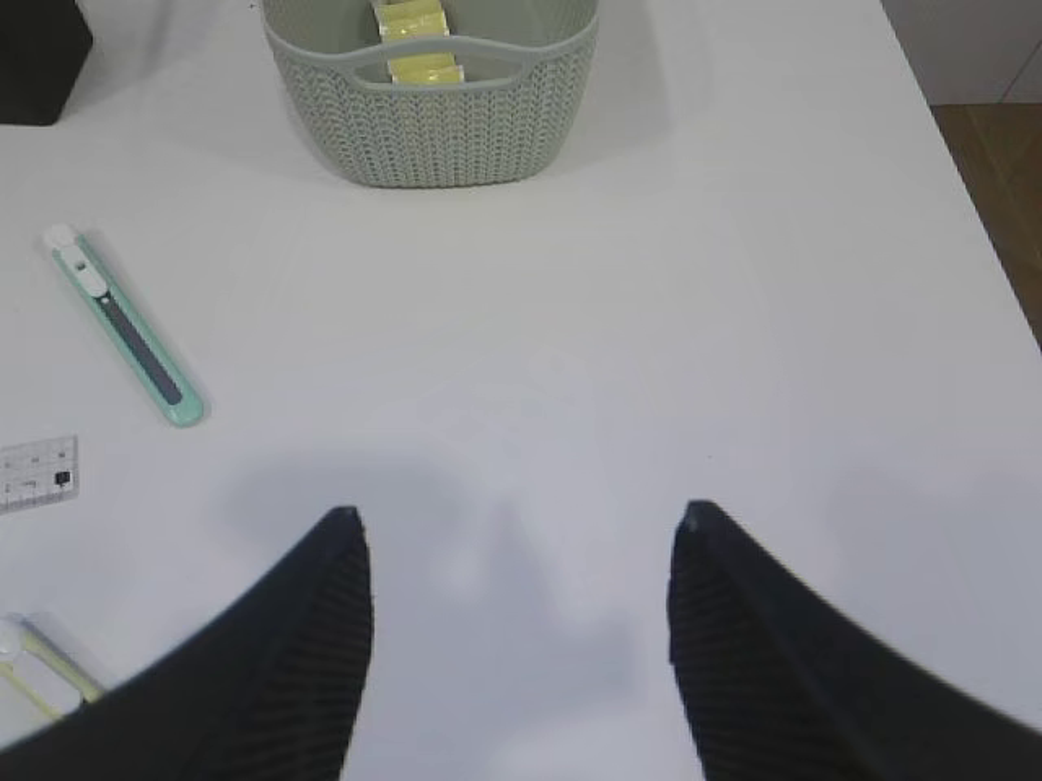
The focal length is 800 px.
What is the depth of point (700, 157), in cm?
43.3
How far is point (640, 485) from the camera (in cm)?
33.3
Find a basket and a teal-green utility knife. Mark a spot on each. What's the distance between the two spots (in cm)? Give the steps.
Basket: pixel (494, 129), depth: about 37.1 cm
Teal-green utility knife: pixel (165, 381), depth: about 34.4 cm
Difference in the image plane: about 18.2 cm
Depth difference = 37.1 - 34.4 = 2.7 cm
Total distance = sqrt(difference in the image plane^2 + depth difference^2) = sqrt(18.2^2 + 2.7^2) = 18.4 cm
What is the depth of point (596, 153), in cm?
43.2
